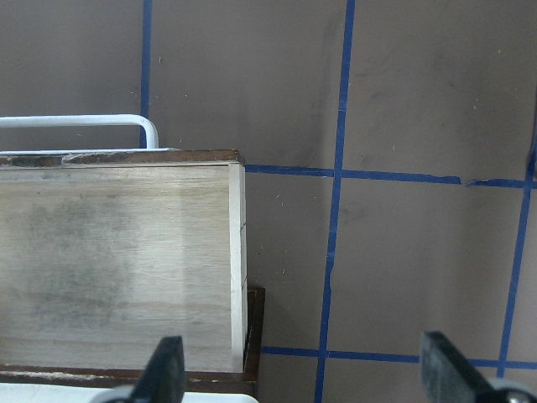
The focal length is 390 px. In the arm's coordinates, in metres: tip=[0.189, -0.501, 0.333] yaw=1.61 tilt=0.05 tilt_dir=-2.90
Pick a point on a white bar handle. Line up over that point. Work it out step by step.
White bar handle: pixel (70, 119)
Where the gripper would land: (284, 233)
Gap right in the picture ≈ -0.184 m
Gap up in the picture ≈ 0.123 m
Picture right, in the arm's axes = (cos(yaw), sin(yaw)) = (cos(1.61), sin(1.61)) = (-0.039, 0.999)
Picture up, in the arm's axes = (-sin(yaw), cos(yaw)) = (-0.999, -0.039)
Move = gap right × picture right + gap up × picture up = -0.184 × (-0.039, 0.999) + 0.123 × (-0.999, -0.039) = (-0.116, -0.189) m
Goal = tip + move = (0.189, -0.501) + (-0.116, -0.189) = (0.073, -0.690) m
Distance to move = √((-0.116)² + (-0.189)²) = 0.222 m
Lined up already (within 0.02 m)? 0.222 ≥ 0.02, so no
